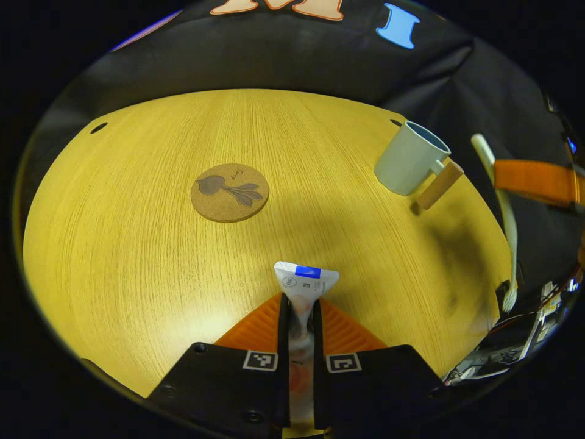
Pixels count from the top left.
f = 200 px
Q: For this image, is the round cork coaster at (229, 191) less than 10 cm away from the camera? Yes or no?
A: no
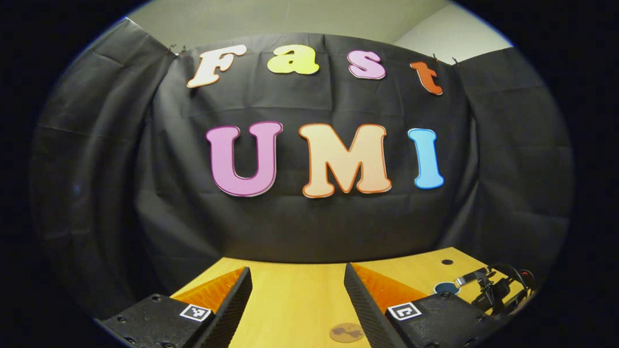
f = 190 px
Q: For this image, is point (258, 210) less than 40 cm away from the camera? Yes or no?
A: no
